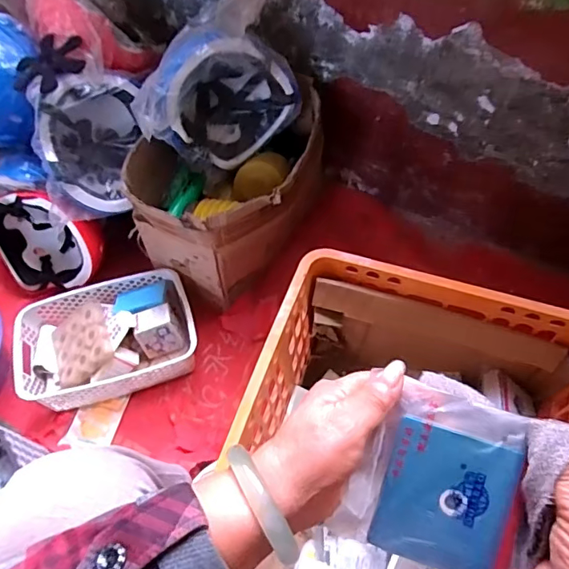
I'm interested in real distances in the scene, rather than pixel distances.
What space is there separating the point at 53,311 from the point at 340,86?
66.4 cm

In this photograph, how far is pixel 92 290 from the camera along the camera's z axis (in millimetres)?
902

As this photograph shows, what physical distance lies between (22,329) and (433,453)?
78.8cm

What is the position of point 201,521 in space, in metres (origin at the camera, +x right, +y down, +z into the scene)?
(-0.045, 0.129, 0.266)

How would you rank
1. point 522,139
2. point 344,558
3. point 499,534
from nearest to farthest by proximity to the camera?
point 499,534, point 344,558, point 522,139

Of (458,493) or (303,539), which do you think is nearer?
(458,493)

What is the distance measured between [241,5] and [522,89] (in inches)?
16.94

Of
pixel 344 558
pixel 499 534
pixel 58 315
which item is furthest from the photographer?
pixel 58 315

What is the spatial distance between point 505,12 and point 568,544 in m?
0.65

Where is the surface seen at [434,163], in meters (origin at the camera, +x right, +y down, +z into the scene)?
(0.276, -0.223, 0.894)

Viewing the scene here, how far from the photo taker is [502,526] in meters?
0.30

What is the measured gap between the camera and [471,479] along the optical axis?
0.30 m

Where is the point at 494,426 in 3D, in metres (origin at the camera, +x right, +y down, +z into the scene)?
(0.132, 0.089, 0.304)

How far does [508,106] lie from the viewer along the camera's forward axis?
0.74 metres

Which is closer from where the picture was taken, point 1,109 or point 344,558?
point 344,558

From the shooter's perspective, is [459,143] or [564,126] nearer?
[564,126]

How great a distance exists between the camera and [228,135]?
874mm

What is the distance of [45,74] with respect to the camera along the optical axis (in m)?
0.76

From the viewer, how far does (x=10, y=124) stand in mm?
832

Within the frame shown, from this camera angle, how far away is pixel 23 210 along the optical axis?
916mm

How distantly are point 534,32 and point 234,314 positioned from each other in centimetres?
64.7

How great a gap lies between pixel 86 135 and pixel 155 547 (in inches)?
32.32

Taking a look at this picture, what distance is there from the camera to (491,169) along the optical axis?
0.85m
